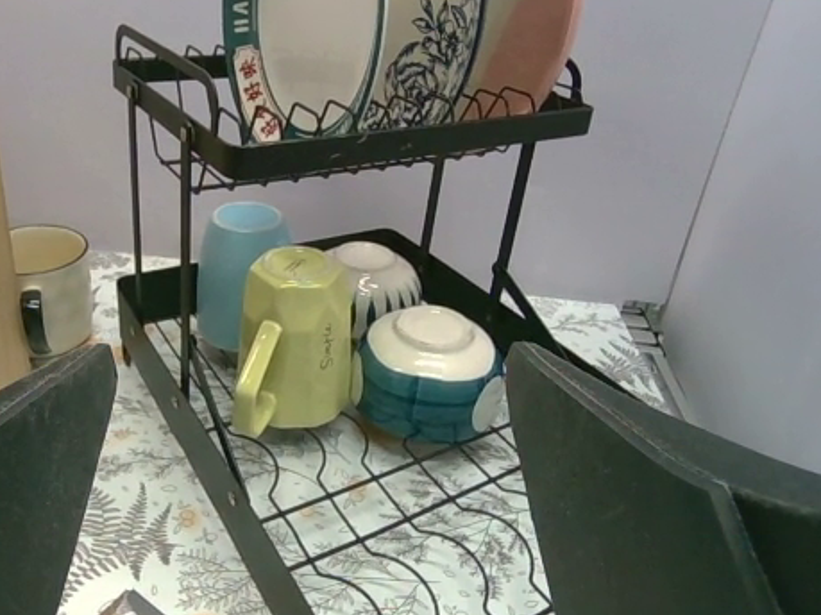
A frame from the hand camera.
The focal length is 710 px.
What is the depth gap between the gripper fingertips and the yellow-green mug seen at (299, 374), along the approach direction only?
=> 17.0 cm forward.
